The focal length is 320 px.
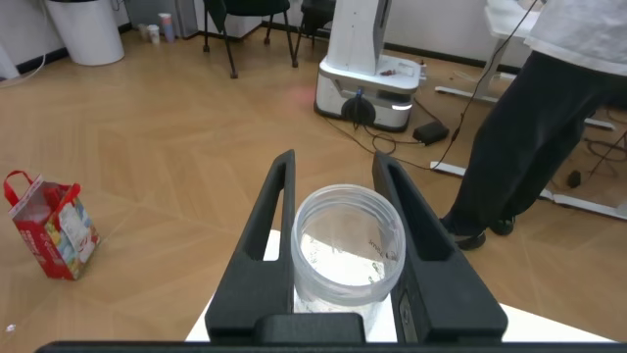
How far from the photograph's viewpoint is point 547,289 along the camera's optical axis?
117.2cm

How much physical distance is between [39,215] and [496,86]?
2905 millimetres

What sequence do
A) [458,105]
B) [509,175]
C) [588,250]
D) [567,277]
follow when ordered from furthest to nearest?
[458,105] > [588,250] > [567,277] > [509,175]

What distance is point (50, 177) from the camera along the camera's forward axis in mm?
1410

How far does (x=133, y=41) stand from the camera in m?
2.601

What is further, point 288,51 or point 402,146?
point 288,51

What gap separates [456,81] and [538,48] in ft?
6.104

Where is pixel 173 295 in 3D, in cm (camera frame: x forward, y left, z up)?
(104.9, 44.8, -40.0)

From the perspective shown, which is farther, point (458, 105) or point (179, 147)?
point (458, 105)

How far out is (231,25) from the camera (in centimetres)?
272.3

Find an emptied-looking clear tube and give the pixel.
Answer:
(349, 244)

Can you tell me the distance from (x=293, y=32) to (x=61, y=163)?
2219mm

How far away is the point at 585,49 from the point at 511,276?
84.3cm

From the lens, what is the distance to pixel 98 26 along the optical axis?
6.922 ft

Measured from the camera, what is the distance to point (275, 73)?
2.351 m

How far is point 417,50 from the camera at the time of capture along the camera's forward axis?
289.8 cm

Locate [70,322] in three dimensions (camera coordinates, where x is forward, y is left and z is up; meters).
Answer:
(0.966, 0.735, -0.452)

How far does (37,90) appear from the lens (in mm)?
1946
